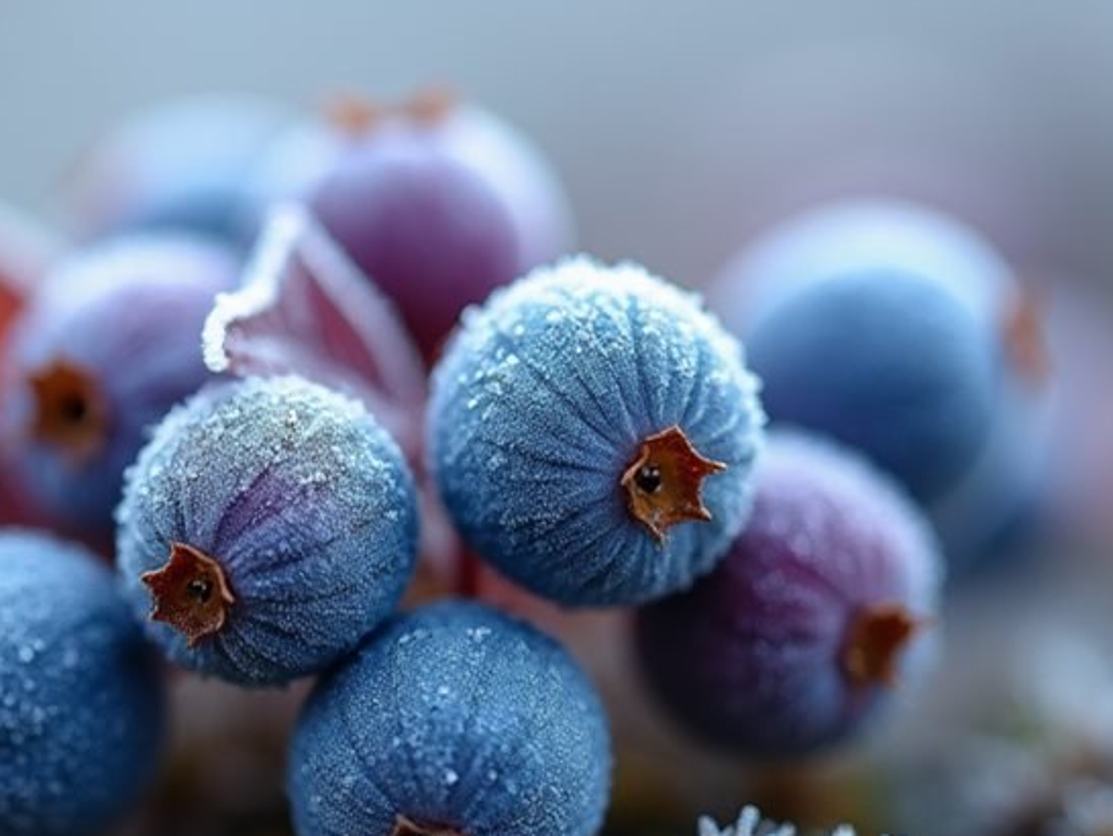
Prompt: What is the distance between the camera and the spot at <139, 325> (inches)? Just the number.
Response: 4.2

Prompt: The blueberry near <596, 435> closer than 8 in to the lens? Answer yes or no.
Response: yes

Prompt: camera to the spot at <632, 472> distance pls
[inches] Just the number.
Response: 3.8

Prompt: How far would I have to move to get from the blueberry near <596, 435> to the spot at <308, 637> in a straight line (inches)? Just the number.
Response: 0.5

